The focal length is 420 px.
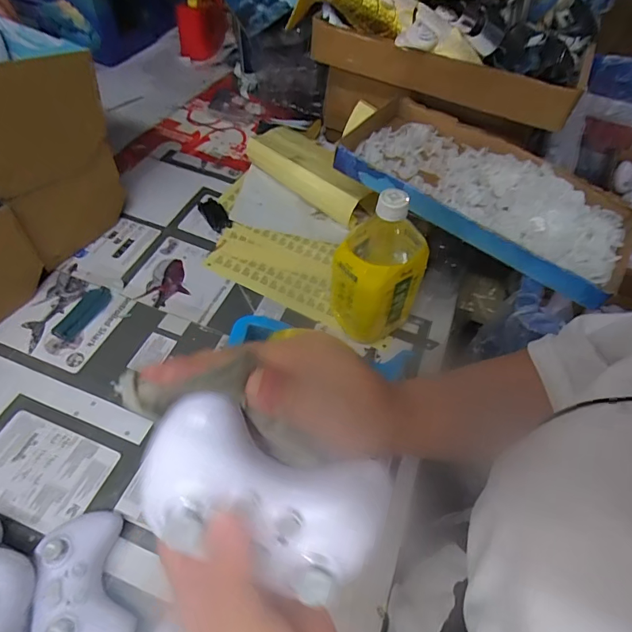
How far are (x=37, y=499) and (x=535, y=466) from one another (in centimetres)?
45.0

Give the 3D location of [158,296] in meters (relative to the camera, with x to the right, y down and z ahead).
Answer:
(-0.214, -0.027, 0.572)

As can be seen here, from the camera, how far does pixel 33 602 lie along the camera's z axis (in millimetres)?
328

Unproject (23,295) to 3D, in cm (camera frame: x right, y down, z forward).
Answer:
(-36.8, -2.6, 53.0)

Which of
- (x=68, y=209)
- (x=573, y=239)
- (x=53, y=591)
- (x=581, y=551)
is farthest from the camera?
(x=68, y=209)

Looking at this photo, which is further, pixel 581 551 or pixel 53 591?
pixel 53 591

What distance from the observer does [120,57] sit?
0.961 meters

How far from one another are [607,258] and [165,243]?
0.589 metres

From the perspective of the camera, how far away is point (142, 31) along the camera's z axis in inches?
39.69

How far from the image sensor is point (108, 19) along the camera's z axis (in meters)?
0.907

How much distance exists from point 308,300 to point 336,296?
8.2 centimetres

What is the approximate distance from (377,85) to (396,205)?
14.01 inches

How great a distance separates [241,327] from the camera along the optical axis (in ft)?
1.386

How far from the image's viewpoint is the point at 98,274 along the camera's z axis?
0.586 m

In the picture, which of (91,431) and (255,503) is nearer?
(255,503)

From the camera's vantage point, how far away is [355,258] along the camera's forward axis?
441 millimetres

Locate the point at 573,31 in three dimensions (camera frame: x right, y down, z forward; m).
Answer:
(0.365, -0.402, 0.596)

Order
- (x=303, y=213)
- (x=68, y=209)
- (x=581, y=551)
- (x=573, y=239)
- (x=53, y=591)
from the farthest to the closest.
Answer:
(x=303, y=213) → (x=68, y=209) → (x=573, y=239) → (x=53, y=591) → (x=581, y=551)

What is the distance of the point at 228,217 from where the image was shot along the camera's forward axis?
2.177 ft

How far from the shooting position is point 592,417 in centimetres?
19.7

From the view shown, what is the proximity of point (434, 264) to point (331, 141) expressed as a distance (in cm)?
36.2

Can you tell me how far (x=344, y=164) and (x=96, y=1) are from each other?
72.6 centimetres
